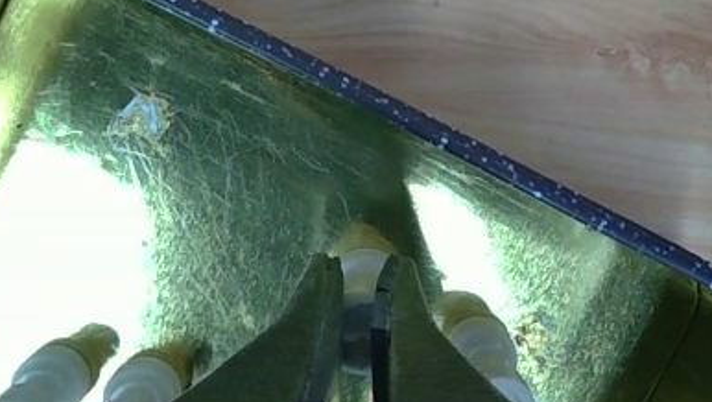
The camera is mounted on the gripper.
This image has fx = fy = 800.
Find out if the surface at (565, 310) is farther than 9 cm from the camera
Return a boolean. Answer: true
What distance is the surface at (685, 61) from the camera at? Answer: It's 17.9 cm away.
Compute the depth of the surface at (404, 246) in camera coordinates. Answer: I'd say 18.1 cm.
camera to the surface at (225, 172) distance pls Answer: Somewhere near 17.7 cm.
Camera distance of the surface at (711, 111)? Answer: It's 18.1 cm away.
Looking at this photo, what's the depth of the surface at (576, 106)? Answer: About 18.0 cm.
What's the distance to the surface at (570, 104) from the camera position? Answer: Approximately 18.0 cm.
